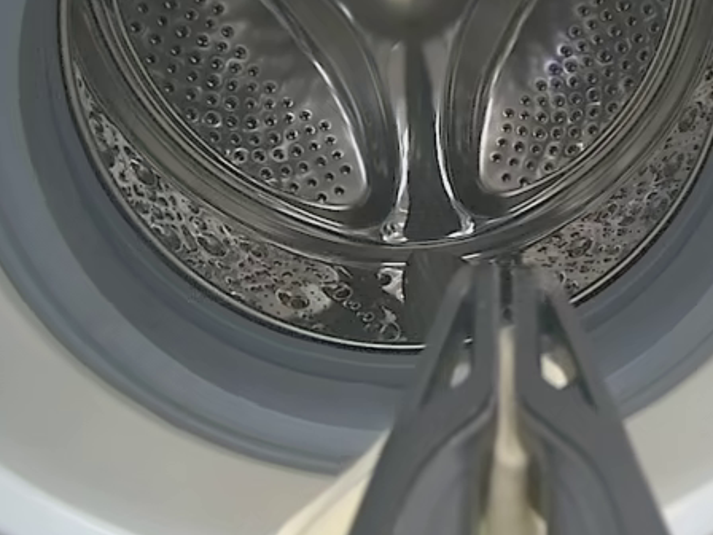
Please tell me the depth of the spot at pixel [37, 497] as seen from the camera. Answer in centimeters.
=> 33.8 cm
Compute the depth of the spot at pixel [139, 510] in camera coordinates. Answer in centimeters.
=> 35.4 cm
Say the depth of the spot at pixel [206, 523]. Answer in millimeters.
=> 363 mm
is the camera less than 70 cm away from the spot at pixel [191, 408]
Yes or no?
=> yes
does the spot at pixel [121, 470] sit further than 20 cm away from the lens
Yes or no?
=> yes
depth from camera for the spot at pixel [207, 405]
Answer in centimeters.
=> 32.7 cm
